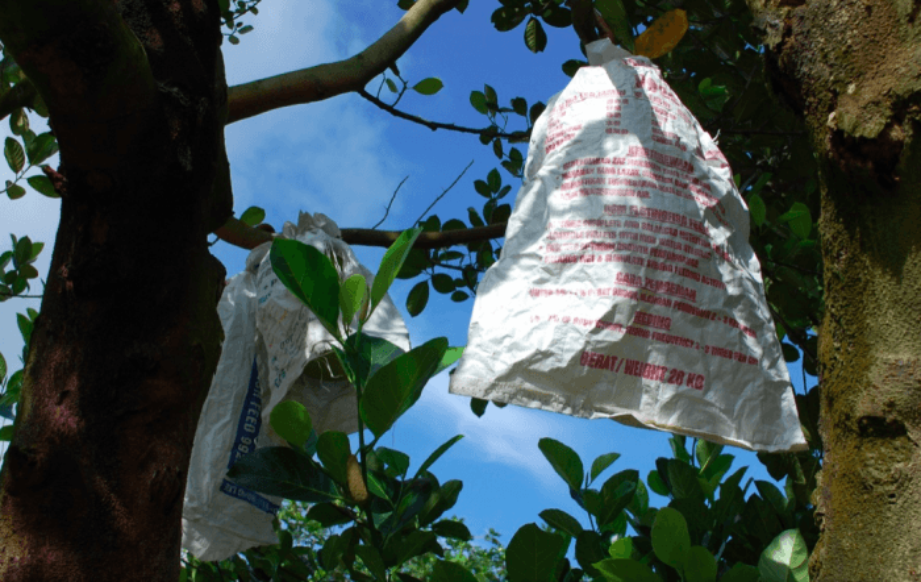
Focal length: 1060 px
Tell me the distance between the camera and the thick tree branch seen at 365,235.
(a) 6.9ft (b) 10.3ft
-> a
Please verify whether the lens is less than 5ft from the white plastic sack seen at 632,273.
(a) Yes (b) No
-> a
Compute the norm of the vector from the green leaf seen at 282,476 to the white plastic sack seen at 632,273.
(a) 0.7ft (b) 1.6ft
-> b
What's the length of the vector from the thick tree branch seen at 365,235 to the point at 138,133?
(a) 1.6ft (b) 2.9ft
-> b
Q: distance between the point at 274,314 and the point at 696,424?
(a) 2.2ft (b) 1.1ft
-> a
